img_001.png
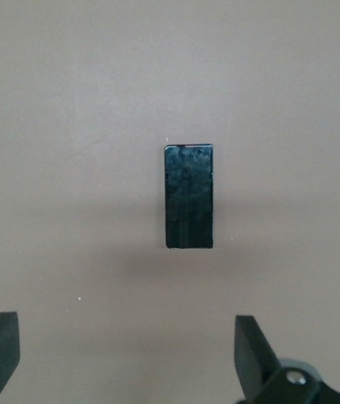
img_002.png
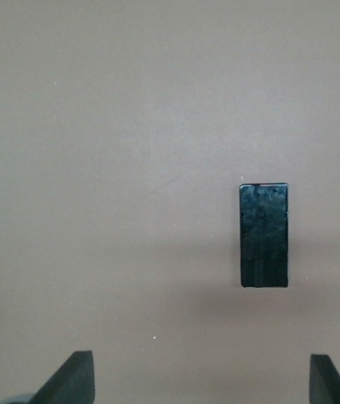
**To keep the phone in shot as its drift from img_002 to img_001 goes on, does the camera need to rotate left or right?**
Left

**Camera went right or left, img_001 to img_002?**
Left

